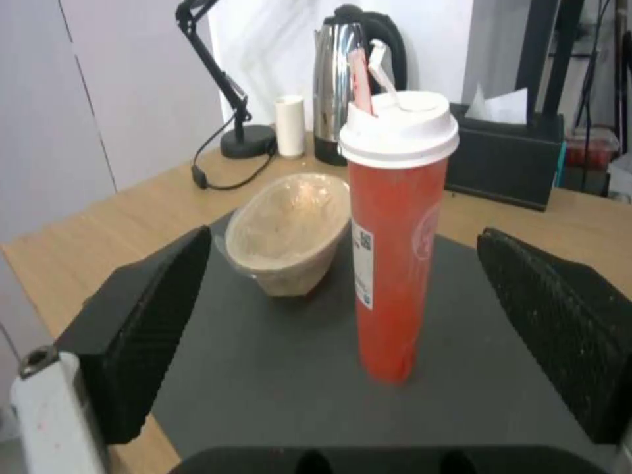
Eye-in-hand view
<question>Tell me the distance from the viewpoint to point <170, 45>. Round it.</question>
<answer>Around 103 cm.</answer>
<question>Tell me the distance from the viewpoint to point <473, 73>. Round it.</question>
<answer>Around 65 cm.</answer>
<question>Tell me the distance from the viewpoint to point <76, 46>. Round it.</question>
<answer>Around 93 cm.</answer>
